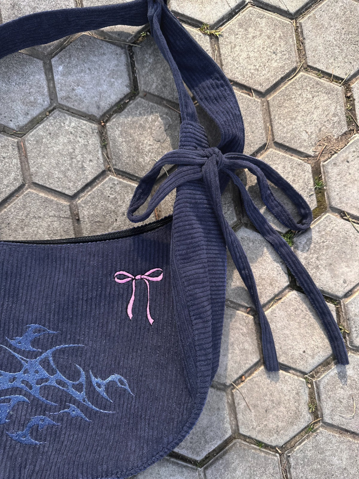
**Give the depth of the concrete paving stone seen at (x=64, y=153) relative to the camera. [metres]**
0.457m.

**Give the depth of the pink embroidered bow relative to the camera. [metres]**
0.390m.

**Give the depth of point (x=39, y=201) relative to the camera. [metres]**
0.457m.

**Give the depth of point (x=74, y=280) relative to the camera. [metres]**
0.389m.

**Give the depth of point (x=347, y=339) relative to the camera. [metres]**
0.463m.

**Give the depth of point (x=197, y=371) relative to the camera. [metres]**
0.360m.

**how far the pink embroidered bow seen at (x=134, y=280) from the concrete paving stone seen at (x=64, y=153)
[metres]**
0.178m.

**What's the distance between point (x=39, y=201) and point (x=197, y=371) (metres)?**
0.260m.

